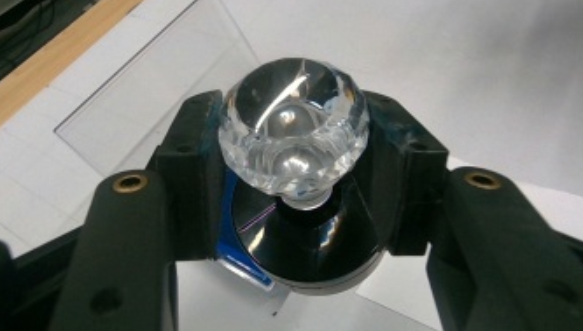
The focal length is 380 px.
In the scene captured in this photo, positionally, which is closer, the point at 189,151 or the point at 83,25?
the point at 189,151

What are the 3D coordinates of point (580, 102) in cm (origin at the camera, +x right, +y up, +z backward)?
(19.7, 4.3, -26.9)

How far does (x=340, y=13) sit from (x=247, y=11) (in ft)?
0.312

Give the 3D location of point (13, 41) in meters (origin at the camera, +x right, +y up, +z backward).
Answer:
(-1.254, 0.559, -1.601)

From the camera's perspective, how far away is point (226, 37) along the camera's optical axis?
26.3 centimetres

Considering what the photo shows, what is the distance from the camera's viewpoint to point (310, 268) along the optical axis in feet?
0.359

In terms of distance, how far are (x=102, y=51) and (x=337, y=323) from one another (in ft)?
1.124

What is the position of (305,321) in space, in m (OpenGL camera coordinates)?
(0.007, -0.085, -0.212)

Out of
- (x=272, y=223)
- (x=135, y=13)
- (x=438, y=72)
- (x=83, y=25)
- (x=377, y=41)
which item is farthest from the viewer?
(x=83, y=25)

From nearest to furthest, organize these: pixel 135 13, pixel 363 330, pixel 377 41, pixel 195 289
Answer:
1. pixel 363 330
2. pixel 195 289
3. pixel 377 41
4. pixel 135 13

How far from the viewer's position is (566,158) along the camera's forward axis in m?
0.247

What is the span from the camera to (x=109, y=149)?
216 mm

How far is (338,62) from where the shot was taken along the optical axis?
32.2 cm

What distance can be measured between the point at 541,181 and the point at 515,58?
11.1cm

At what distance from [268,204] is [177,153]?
46mm

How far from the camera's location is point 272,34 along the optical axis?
1.167 feet

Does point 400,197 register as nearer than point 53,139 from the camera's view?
Yes

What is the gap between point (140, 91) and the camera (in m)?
0.224

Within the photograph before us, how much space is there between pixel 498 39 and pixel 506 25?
0.020m

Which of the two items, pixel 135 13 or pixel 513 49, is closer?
pixel 513 49

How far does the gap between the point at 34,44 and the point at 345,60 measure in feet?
5.870

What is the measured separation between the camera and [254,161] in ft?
0.301

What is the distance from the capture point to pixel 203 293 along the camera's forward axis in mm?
227
